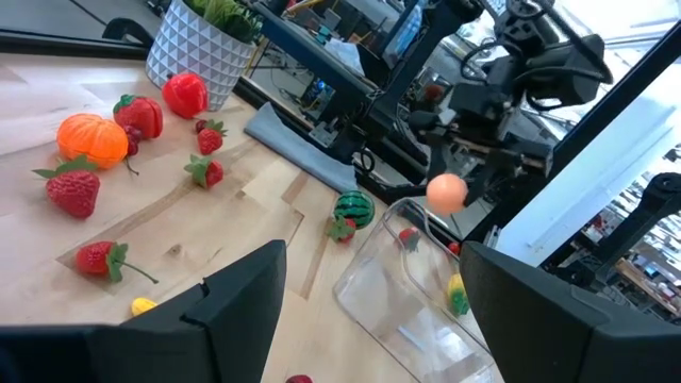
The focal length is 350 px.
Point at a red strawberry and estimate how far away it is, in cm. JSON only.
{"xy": [204, 168], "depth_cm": 32.8}
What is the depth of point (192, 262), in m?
0.252
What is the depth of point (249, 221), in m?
0.323
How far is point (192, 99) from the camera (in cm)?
41.3
